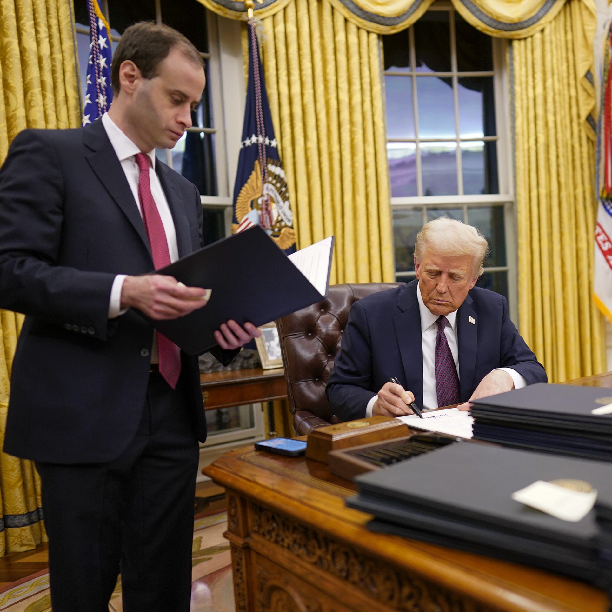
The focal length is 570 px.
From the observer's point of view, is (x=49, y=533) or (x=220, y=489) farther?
(x=220, y=489)

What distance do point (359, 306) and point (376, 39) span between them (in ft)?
7.81

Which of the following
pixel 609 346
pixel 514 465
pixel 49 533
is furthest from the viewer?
pixel 609 346

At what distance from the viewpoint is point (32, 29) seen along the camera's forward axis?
104 inches

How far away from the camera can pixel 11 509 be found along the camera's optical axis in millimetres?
2600

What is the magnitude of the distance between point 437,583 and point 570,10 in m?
4.30

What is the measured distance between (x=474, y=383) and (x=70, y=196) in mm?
1305

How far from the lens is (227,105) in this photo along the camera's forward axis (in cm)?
362

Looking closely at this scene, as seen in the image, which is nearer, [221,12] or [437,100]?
[221,12]

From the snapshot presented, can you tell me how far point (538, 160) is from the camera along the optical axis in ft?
12.8

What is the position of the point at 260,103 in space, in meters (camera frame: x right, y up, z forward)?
(-0.27, 1.19, 3.33)

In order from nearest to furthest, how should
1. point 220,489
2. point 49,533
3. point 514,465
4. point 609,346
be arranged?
point 514,465 → point 49,533 → point 220,489 → point 609,346

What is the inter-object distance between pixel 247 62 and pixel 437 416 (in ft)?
8.95

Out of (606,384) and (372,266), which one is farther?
(372,266)

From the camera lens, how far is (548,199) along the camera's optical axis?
3.95 m

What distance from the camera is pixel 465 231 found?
1824 millimetres

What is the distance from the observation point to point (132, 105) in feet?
4.31

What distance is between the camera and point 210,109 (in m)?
3.66

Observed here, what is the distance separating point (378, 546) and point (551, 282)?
11.9ft

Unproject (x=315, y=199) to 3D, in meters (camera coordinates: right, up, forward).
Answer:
(0.06, 0.65, 3.48)

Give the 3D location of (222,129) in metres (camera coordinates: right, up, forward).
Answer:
(-0.54, 1.15, 3.67)

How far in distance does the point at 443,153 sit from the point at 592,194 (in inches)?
42.1

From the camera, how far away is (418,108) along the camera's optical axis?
159 inches
